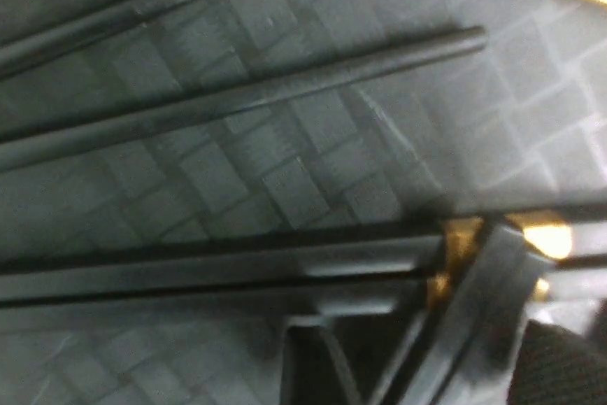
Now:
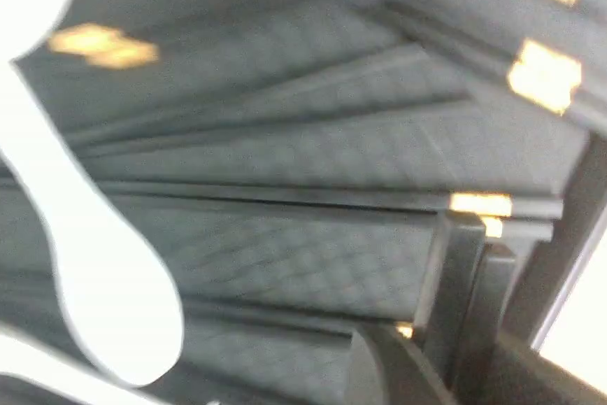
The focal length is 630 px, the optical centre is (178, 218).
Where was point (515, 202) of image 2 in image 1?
[575, 230]
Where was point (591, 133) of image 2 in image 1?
out of view
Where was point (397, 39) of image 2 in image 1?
out of view
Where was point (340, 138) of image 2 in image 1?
[189, 141]
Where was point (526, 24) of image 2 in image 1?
out of view
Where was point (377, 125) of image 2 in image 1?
[264, 104]
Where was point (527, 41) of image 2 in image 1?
out of view
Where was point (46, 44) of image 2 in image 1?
out of view
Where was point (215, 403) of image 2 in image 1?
out of view
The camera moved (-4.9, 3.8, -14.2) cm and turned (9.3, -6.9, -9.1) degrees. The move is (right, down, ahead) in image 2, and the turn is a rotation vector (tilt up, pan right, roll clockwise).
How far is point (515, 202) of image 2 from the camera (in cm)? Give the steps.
Match in image 1: (575, 230)
Lens distortion: small
Without the rotation = (575, 230) rotated by (-9.3, 6.9, 9.1) degrees = (686, 416)
Parallax in y = 416 - 202 = 214 px
Pixels from centre = 416 - 218 = 198 px
Depth = (focal length * move down - pixels from centre * move ahead) / parallax = (630 * 3.8 - 198 * (-14.2)) / 214 = (2394 - (-2811.6)) / 214 = 5205.6 / 214 = 24.3 cm
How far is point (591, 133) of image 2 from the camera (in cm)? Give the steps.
Match in image 1: out of view, so can't triangulate
Estimated depth ~ 23.1 cm
